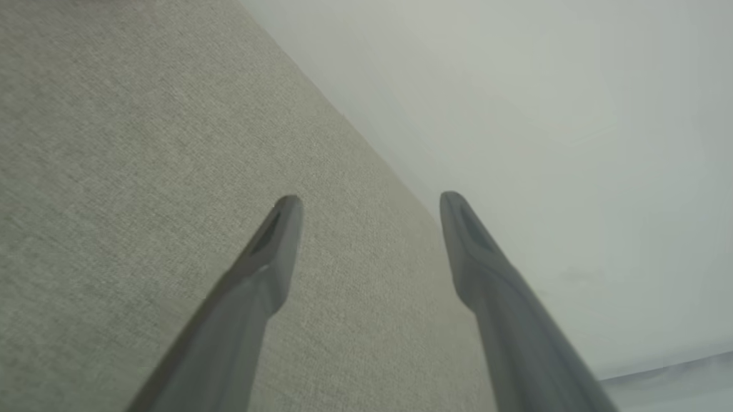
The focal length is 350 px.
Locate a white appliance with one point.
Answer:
(717, 390)

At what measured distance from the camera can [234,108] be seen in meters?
0.269

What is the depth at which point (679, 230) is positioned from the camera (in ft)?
2.322

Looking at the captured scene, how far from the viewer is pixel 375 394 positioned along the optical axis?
0.259 metres

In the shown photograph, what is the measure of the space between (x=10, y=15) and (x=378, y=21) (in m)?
0.466

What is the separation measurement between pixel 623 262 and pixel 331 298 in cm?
82.2

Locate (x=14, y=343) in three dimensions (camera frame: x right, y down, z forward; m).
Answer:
(-0.131, 0.052, 0.133)

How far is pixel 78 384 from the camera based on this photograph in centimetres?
14.4

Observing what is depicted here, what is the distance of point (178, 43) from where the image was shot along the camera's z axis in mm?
254

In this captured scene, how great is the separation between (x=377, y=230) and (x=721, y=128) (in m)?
0.677

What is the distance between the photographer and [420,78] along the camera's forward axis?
1.919 feet

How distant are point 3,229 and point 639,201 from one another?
88.8 cm

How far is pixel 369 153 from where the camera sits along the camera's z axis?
1.424 ft

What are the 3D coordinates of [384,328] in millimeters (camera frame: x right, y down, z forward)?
(15, 101, 295)

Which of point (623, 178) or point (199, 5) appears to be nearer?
point (199, 5)

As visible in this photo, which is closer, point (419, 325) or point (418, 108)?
point (419, 325)

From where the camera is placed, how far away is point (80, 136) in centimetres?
17.6

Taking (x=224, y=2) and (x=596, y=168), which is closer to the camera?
(x=224, y=2)
